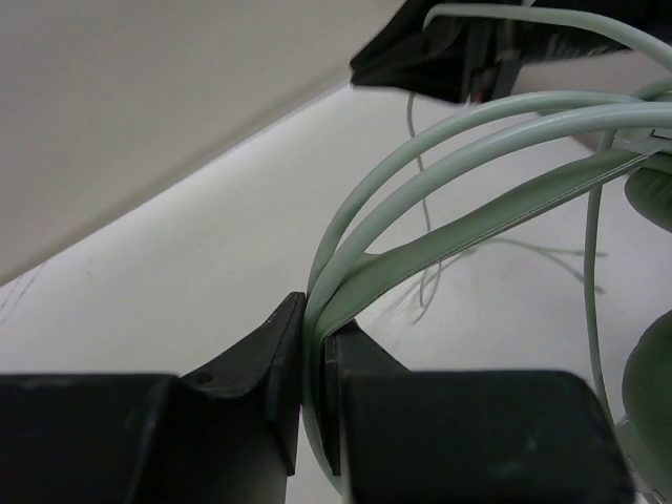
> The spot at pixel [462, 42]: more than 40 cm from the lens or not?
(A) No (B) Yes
(A)
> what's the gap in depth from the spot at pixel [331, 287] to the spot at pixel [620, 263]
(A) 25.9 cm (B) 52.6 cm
(B)
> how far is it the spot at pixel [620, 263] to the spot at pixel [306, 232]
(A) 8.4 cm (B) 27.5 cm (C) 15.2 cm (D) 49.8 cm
(D)
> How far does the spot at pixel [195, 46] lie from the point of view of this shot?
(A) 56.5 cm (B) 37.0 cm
(A)
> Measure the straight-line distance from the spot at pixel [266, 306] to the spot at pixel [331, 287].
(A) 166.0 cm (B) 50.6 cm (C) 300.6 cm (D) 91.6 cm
(B)
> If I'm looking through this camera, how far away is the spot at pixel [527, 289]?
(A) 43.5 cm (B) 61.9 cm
(B)
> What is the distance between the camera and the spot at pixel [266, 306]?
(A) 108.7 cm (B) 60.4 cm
(B)
